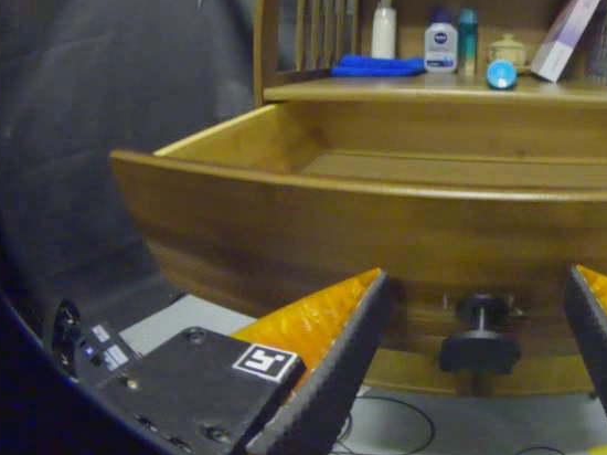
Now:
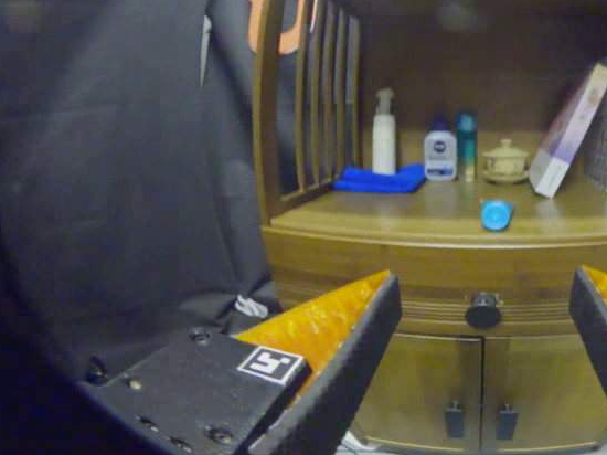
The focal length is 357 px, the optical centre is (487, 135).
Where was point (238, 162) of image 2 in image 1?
[233, 82]
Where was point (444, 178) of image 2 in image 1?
[443, 69]
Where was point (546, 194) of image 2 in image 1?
[550, 78]
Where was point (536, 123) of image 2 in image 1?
[538, 23]
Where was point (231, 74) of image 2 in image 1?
out of view
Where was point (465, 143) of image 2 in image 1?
[466, 36]
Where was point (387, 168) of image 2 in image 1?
[386, 53]
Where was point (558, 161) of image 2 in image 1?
[562, 46]
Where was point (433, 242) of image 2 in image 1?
[433, 98]
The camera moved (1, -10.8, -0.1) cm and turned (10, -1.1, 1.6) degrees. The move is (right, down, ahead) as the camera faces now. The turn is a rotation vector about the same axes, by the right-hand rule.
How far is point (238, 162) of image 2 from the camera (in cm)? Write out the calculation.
In image 1: (233, 82)
Lens distortion: too large to triangulate
Estimated depth ~ 96.5 cm
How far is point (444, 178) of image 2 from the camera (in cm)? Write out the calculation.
In image 1: (443, 69)
Lens distortion: too large to triangulate
Estimated depth ~ 66.4 cm
